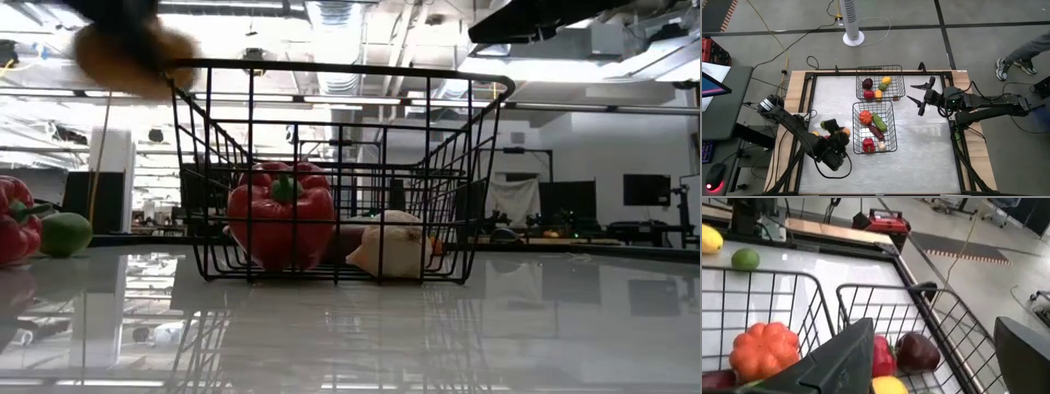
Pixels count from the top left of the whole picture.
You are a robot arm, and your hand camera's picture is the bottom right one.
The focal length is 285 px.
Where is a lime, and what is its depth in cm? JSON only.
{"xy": [746, 259], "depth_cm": 52.7}
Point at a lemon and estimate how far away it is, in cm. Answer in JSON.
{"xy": [704, 237], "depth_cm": 54.0}
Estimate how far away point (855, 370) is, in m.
0.08
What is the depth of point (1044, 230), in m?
5.61
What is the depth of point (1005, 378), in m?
0.10
